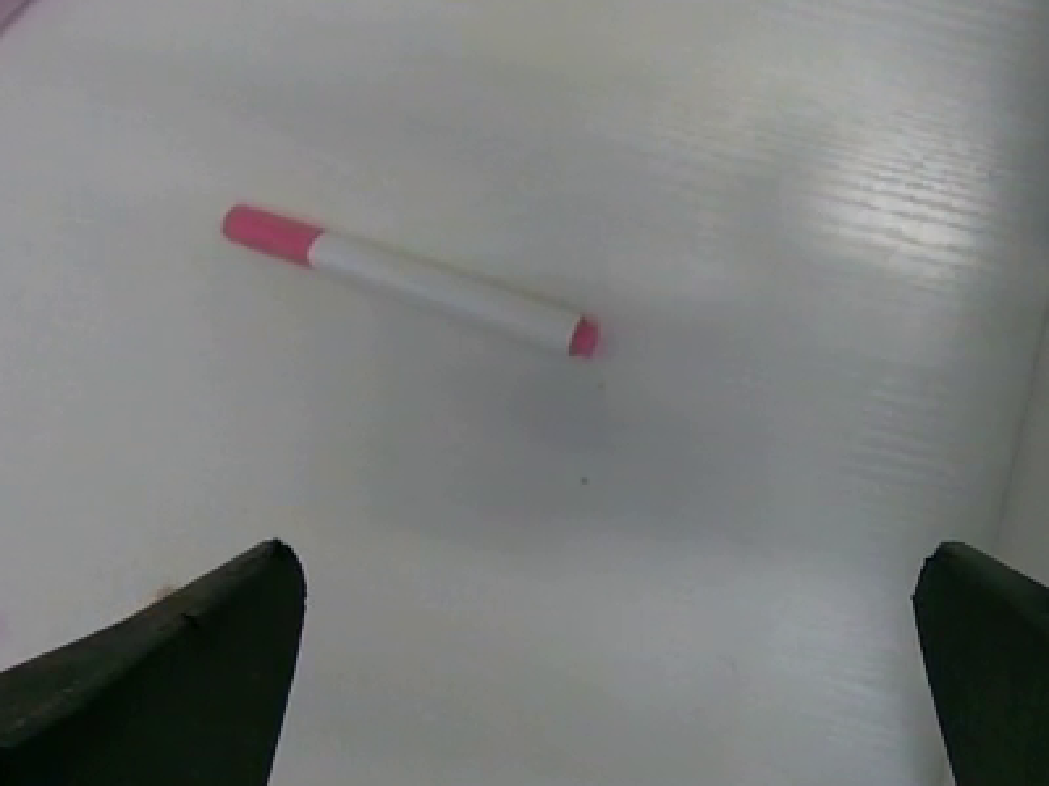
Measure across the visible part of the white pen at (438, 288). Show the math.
Actual size ≈ 12.6 cm
Edge pixels: (224, 216), (599, 342)
Size in the image = √((599 − 224)² + (342 − 216)²) = 396 px
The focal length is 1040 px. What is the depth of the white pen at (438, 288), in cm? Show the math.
Depth = focal length × actual size / size in the image = 1040 × 12.6 / 396 = 33.1 cm
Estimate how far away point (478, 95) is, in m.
0.310
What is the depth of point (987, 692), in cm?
12.1
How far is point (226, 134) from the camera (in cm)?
32.3
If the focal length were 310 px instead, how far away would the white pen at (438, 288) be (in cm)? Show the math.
Depth = focal length × actual size / size in the image = 310 × 12.6 / 396 = 9.9 cm
